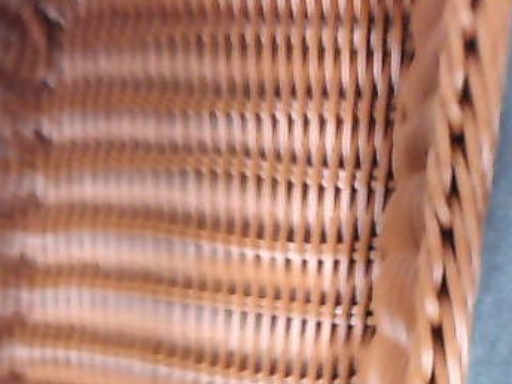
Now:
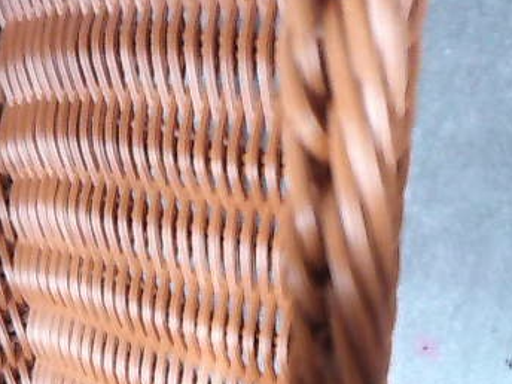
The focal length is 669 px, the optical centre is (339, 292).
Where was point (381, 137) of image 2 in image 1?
moved
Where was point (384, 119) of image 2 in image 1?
moved
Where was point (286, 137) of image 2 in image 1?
moved
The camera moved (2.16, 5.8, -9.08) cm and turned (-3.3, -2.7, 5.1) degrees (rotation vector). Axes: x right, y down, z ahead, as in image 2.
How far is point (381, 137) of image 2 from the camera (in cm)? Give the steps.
In image 1: it moved, so can't triangulate
Depth ≈ 8.7 cm
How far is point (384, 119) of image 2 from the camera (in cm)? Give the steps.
In image 1: it moved, so can't triangulate
Depth ≈ 8.6 cm
